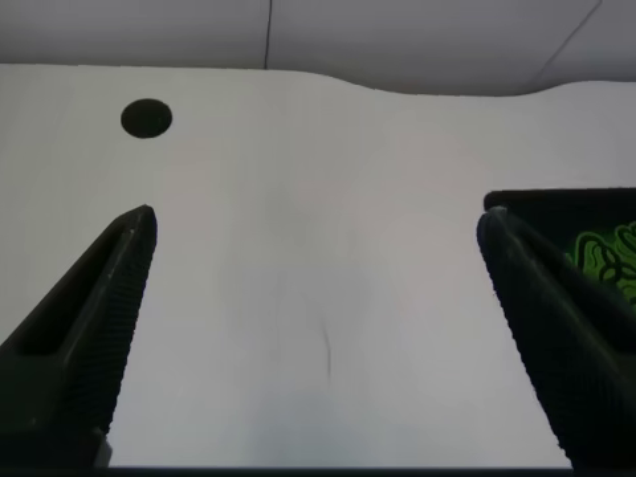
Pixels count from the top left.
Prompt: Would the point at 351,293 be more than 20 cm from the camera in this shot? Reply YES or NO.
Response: YES

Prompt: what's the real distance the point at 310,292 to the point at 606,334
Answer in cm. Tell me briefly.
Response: ~36.3 cm

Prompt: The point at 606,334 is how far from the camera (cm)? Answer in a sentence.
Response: It's roughly 8.4 cm from the lens.

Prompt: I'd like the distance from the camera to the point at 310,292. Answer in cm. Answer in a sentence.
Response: I'd say 44.0 cm.

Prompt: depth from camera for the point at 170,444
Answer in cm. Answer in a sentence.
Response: I'd say 35.8 cm.

